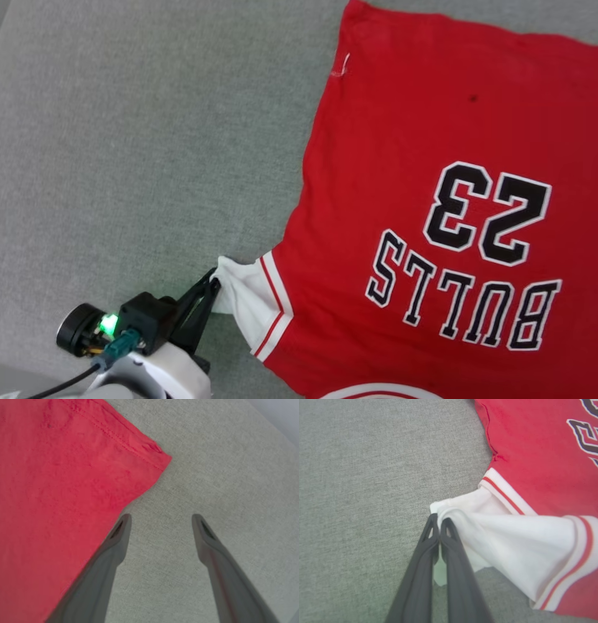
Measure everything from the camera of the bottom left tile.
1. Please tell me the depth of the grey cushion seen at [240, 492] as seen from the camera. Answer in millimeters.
185
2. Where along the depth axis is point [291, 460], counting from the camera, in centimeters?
19.3
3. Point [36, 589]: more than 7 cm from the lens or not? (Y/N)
Y
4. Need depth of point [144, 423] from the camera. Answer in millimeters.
157
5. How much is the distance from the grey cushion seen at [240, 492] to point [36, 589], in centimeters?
27.0
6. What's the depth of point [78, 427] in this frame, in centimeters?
14.9
